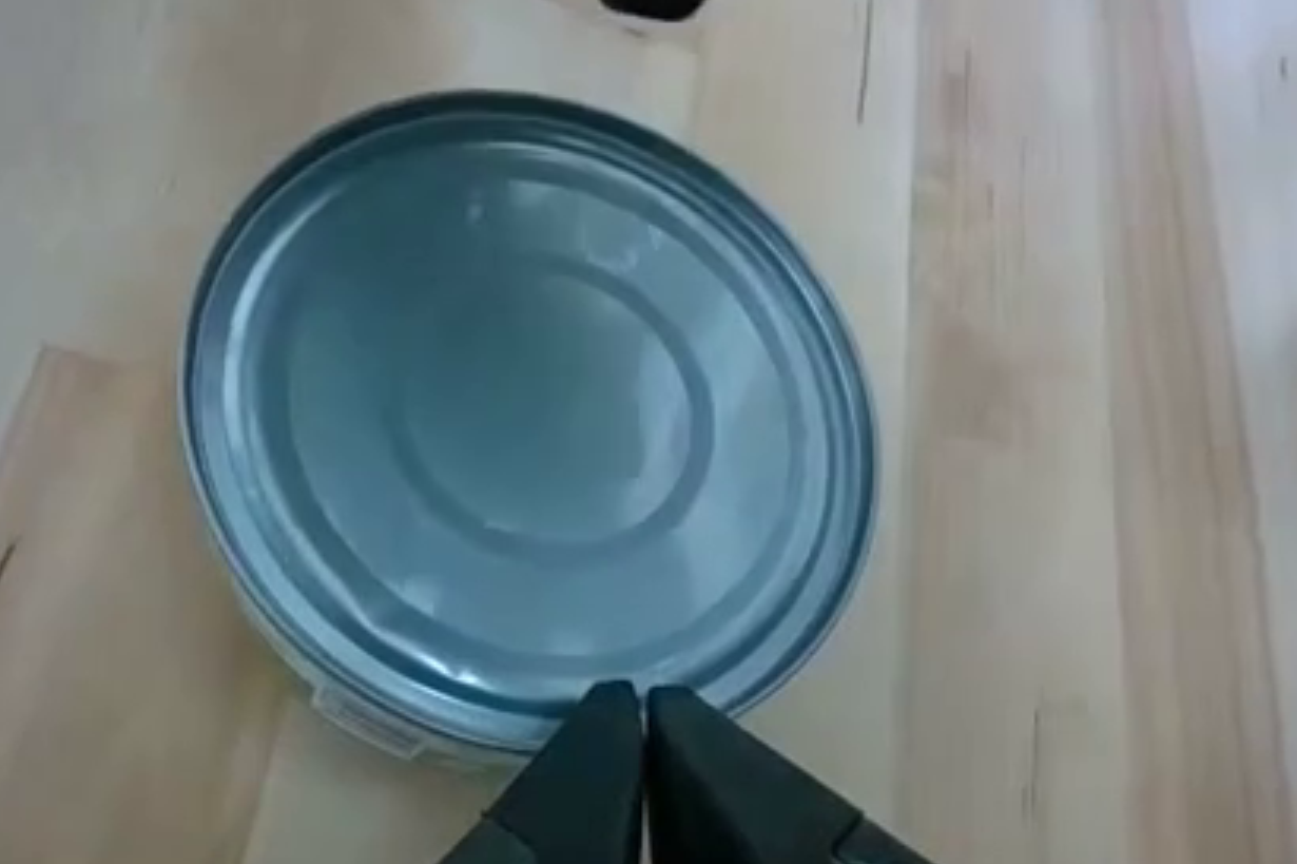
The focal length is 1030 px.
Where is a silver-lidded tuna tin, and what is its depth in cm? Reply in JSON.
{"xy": [533, 447], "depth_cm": 11.6}
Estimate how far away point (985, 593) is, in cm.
16.8
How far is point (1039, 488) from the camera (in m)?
0.177
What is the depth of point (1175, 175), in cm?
21.1
